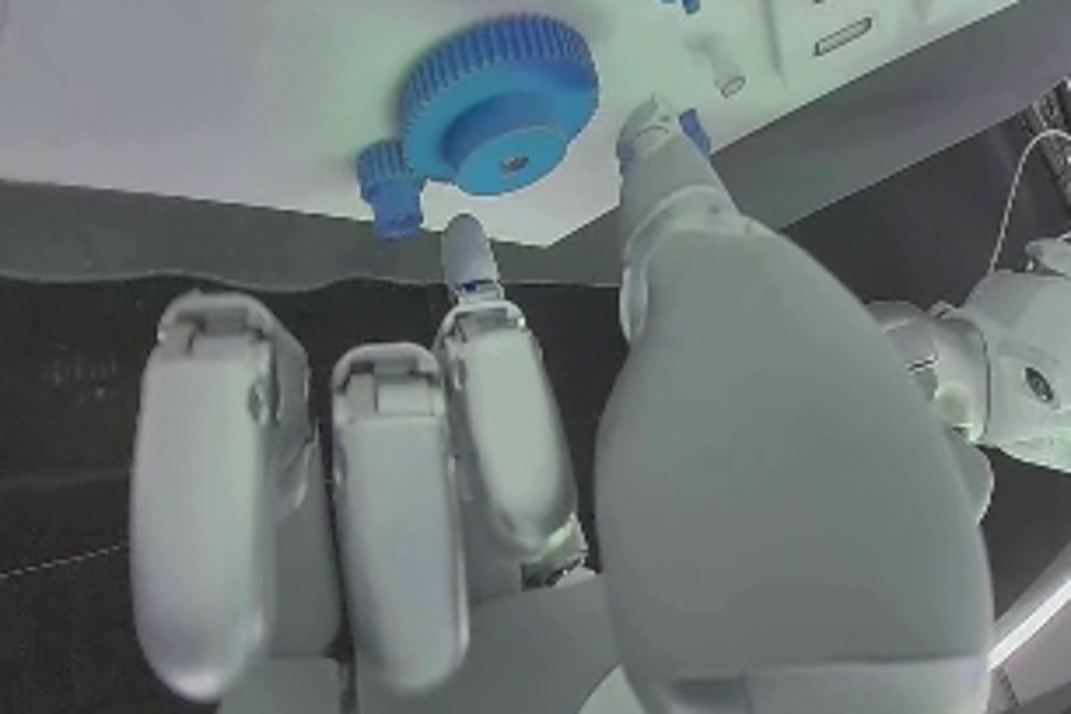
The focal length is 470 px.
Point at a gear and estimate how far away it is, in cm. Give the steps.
Pixel: (502, 103)
Edges: (403, 155), (594, 59)
Apparent size = √((594 - 403)² + (155 - 59)²) = 214 px
True size ≈ 5.8 cm
Distance = focal length · true size / apparent size = 470 · 5.8 / 214 = 12.7 cm
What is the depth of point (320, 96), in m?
0.106
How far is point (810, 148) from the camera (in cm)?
31.3
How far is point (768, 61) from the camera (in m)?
0.177
